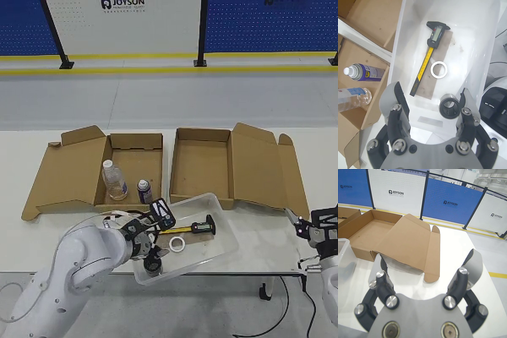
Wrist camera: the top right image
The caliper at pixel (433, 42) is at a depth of 0.25 m.
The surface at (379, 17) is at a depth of 0.32 m.
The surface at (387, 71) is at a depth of 0.23 m.
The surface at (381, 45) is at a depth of 0.27 m.
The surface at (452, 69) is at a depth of 0.25 m.
